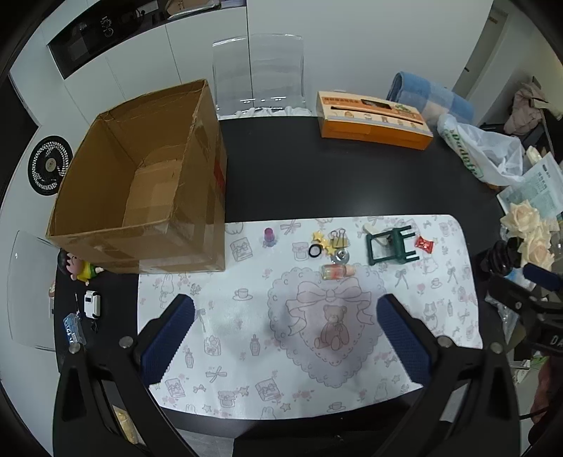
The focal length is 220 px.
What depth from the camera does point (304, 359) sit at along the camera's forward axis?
13.45 inches

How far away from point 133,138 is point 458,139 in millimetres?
914

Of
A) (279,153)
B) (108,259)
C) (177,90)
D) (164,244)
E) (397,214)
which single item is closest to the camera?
(164,244)

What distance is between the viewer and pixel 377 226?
441 mm

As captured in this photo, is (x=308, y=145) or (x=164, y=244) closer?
(x=164, y=244)

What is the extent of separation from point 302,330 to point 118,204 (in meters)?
0.494

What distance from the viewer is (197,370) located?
32.3 cm

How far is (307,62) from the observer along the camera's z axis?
0.959 m

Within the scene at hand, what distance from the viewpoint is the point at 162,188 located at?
0.447 meters

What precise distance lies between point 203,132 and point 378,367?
0.516 metres

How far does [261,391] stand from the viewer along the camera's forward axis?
316 mm

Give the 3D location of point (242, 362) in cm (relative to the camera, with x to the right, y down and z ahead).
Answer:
(-7.8, 23.4, 33.6)

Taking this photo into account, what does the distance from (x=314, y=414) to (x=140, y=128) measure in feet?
2.289

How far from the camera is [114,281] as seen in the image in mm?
376

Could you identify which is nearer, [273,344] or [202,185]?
[202,185]

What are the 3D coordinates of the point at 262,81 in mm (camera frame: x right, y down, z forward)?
(-139, -907, 1056)

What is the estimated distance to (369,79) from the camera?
1.056 metres
